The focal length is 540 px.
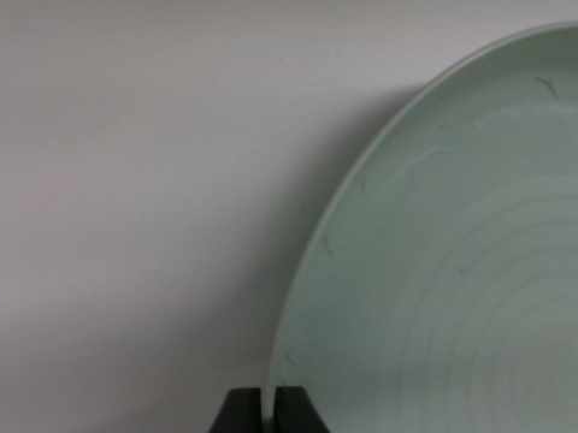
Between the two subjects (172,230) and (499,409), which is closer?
(172,230)

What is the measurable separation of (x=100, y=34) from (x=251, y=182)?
0.046 meters

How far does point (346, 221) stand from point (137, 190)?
0.050 meters

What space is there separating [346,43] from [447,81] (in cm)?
2.7

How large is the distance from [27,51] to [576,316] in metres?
0.153

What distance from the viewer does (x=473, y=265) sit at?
145 mm

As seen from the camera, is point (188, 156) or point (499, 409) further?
point (499, 409)

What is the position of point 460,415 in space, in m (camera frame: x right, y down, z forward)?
(0.045, 0.053, 0.145)

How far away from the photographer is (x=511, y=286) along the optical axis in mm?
147

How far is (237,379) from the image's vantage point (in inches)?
5.12

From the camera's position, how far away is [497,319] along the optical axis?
14.7cm

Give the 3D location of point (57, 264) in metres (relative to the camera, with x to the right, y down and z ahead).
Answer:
(-0.051, 0.010, 0.120)

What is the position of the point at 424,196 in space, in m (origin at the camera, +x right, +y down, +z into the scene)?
(0.035, -0.005, 0.140)

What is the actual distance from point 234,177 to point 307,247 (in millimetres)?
25

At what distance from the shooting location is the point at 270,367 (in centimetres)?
12.9

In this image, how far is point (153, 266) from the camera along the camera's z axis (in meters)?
0.125

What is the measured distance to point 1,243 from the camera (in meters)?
0.117

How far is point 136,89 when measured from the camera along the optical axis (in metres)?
0.122

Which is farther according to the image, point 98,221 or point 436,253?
point 436,253

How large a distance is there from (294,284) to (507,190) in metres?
0.063

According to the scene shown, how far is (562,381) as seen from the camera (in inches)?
5.96
